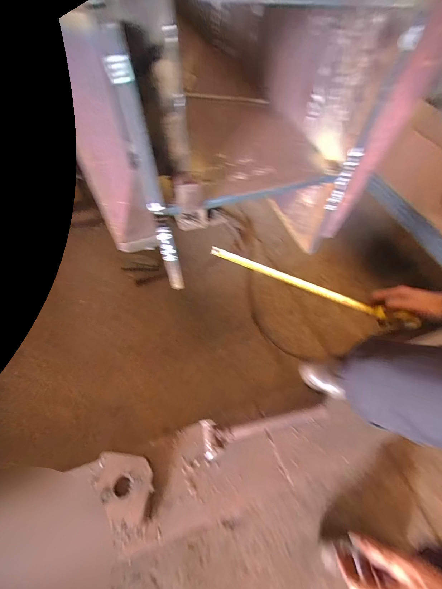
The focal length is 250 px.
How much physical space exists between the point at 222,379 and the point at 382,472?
2.257ft

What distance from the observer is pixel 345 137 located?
1.567 ft

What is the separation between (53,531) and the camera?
96.8 centimetres

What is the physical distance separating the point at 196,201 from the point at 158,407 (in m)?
0.885

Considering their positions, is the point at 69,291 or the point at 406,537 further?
the point at 69,291

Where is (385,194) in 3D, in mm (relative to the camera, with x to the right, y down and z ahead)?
(732, -446, 1133)

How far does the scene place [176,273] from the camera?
1.901 feet

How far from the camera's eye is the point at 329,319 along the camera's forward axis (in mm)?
1276

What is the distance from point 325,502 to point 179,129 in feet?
4.004

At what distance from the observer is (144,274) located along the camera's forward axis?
144.5cm

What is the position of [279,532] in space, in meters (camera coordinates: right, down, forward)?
(0.201, 0.820, 0.874)

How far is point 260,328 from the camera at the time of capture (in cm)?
127.2

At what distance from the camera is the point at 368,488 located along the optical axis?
936mm

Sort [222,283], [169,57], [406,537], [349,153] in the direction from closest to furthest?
[169,57]
[349,153]
[406,537]
[222,283]

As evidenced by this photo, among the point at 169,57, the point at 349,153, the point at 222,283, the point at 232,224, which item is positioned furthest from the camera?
the point at 232,224

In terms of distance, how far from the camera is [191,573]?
0.792m

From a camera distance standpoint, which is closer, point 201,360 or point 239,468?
point 239,468

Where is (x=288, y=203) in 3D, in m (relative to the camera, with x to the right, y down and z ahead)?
(0.189, -0.253, 0.706)

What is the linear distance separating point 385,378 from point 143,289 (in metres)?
1.264

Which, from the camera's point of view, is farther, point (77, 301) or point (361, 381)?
point (77, 301)

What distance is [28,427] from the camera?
1016 millimetres

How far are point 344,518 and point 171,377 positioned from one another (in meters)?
0.814

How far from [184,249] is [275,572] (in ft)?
4.443
